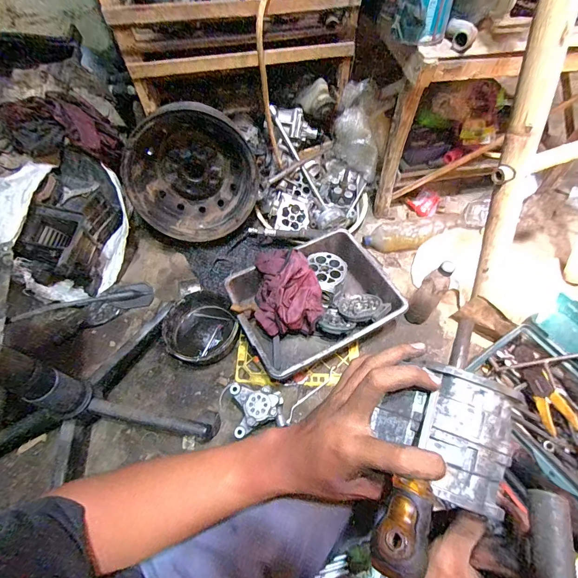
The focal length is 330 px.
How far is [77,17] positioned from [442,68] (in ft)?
3.50

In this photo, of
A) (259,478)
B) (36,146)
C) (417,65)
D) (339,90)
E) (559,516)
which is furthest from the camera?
(339,90)

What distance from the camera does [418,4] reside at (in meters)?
0.63

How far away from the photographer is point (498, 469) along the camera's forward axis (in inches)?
9.80

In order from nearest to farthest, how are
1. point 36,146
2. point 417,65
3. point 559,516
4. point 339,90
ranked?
point 559,516 < point 417,65 < point 36,146 < point 339,90

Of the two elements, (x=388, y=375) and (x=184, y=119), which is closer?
(x=388, y=375)

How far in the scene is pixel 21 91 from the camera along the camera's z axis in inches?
35.18

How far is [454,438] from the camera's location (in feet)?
0.81

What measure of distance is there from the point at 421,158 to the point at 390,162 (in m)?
0.15

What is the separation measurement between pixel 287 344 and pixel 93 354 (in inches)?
20.56

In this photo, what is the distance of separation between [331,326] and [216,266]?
40.2 cm

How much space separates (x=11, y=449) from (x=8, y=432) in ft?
0.17

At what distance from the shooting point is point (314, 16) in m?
0.84

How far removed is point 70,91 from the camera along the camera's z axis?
2.924ft

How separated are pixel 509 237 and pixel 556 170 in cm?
60.6

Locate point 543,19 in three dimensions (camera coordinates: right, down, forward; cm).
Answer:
(40.4, -42.7, 52.0)

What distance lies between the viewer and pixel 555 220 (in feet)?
3.56

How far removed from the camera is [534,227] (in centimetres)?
107.0

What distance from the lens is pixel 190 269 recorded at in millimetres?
997

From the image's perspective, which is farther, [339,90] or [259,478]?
[339,90]

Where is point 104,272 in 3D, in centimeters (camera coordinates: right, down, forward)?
(-56.5, -4.9, 100.6)

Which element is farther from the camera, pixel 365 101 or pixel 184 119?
pixel 365 101

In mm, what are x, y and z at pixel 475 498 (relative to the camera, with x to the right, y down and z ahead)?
(136, 153, 239)
